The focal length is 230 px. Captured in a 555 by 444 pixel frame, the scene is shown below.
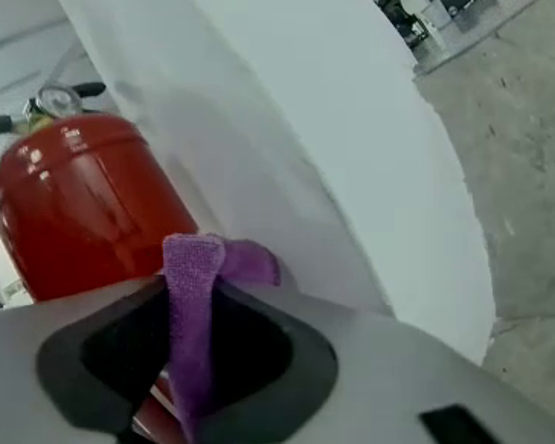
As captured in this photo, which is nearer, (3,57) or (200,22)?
(200,22)

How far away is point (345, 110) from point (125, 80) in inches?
7.46

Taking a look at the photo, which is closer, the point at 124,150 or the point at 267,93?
the point at 267,93

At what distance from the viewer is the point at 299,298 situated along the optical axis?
3.71 inches

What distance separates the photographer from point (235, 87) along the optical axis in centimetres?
8.8

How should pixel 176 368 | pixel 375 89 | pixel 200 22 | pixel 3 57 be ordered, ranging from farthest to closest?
pixel 3 57
pixel 375 89
pixel 176 368
pixel 200 22

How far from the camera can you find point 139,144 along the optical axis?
0.402 feet

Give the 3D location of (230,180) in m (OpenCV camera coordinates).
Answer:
(-0.028, -0.025, 0.138)

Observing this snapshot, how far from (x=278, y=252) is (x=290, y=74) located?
103 mm

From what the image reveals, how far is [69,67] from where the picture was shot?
486mm

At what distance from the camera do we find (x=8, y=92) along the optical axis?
1.137 feet

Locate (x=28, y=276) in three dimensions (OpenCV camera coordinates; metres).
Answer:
(-0.126, 0.041, 0.079)

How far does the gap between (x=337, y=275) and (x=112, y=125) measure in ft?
0.501

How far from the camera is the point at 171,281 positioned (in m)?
0.095

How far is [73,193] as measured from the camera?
8.3 centimetres

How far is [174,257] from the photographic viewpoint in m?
0.094

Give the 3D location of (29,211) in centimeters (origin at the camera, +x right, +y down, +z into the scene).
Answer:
(-11.9, 0.3, 7.2)

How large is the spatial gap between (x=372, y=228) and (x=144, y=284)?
0.336 ft

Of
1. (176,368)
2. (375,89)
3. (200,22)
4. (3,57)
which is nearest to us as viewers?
(200,22)

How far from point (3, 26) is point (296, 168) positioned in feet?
2.751

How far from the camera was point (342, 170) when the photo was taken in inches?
3.97

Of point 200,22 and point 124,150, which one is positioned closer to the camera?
point 200,22

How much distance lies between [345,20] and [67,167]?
0.675 ft
